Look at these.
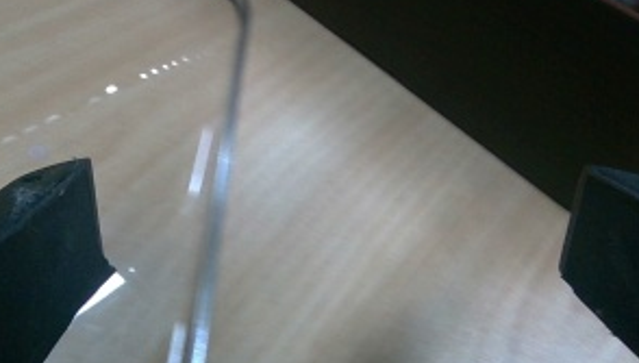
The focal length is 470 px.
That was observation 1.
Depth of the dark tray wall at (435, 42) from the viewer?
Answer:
6.2 inches
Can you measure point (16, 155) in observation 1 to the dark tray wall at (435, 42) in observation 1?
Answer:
5.5 inches
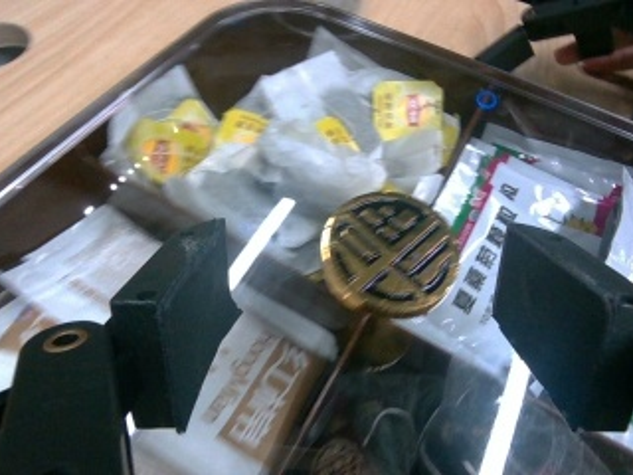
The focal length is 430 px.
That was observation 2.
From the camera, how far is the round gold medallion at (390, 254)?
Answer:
3.9 inches
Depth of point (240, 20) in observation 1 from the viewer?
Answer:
7.4 inches
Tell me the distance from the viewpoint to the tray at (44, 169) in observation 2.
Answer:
6.0 inches
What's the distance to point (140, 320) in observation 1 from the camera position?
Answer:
4.8 inches
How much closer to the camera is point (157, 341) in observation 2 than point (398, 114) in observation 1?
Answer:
4.0 inches
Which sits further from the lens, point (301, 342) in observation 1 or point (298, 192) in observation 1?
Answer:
Point (298, 192) in observation 1
